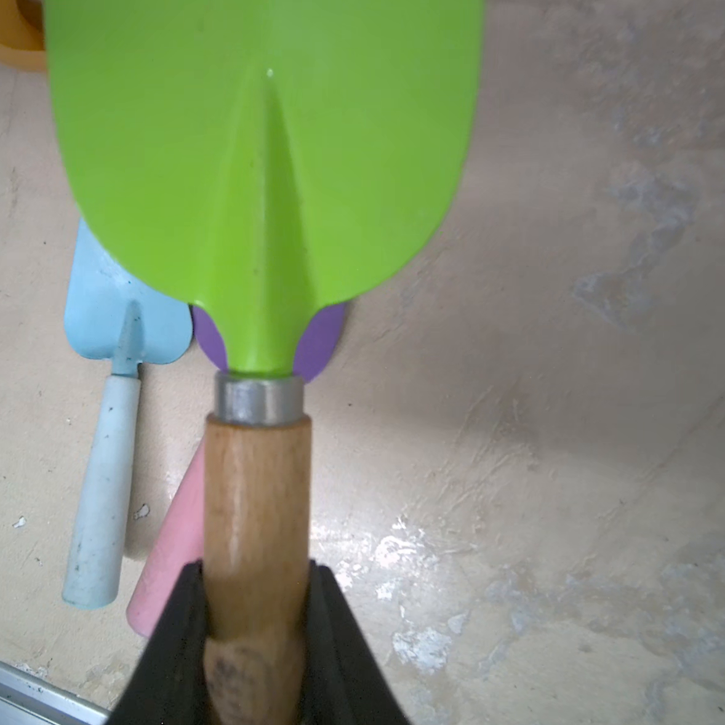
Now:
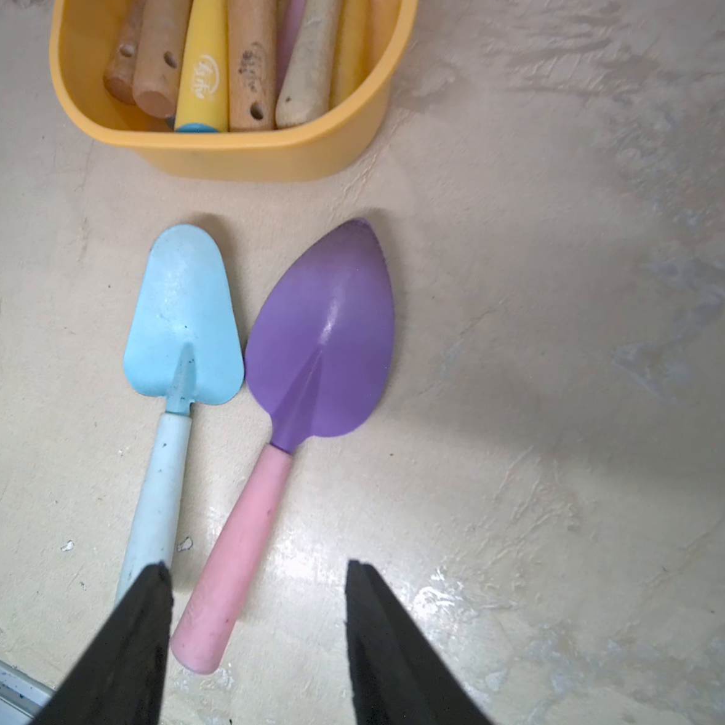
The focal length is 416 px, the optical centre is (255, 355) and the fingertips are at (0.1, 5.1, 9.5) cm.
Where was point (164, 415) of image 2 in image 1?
[110, 378]
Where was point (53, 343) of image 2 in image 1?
out of view
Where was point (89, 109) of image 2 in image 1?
[3, 35]
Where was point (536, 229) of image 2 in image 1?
[494, 156]
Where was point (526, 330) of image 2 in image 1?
[484, 266]
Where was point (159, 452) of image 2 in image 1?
[106, 416]
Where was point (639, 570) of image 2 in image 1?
[596, 504]
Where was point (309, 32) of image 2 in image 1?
out of view
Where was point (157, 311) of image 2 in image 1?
[96, 267]
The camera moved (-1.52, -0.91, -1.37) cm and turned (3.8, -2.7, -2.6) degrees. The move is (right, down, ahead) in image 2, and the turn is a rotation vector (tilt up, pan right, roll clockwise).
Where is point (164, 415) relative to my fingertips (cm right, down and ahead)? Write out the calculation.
In image 1: (110, 378)
Lens distortion: small
Without the rotation = (110, 378) rotated by (-3.8, 2.7, 2.6) degrees = (129, 399)
Shift in x = 129 − 164 = -35 px
Pixels from centre = 129 − 255 = -126 px
Depth = (focal length × move right − pixels from centre × move ahead) / shift = (416 × (-1.52) − (-126) × (-1.37)) / (-35) = (-632.32 − 172.62) / (-35) = -804.94 / (-35) = 23.0 cm
Right of the camera ≈ -5.0 cm
Down from the camera ≈ 3.1 cm
Offset = (right, down, depth) − fingertips = (-5.0, 3.1, 23.0) − (0.1, 5.1, 9.5) = (-5.1, -2.0, 13.5) cm
Is that point where the fingertips would close? no
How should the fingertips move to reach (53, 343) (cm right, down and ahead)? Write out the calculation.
In image 1: out of view, so can't triangulate
Depth ≈ 27.4 cm
Right of the camera = (x − centre x) × depth / focal length = (53 − 255) × 27.4 / 416 = -13.3 cm
Down from the camera = (y − centre y) × depth / focal length = (343 − 355) × 27.4 / 416 = -0.8 cm
Offset = (right, down, depth) − fingertips = (-13.3, -0.8, 27.4) − (0.1, 5.1, 9.5) = (-13.4, -5.9, 17.9) cm
Is that point where the fingertips would close? no
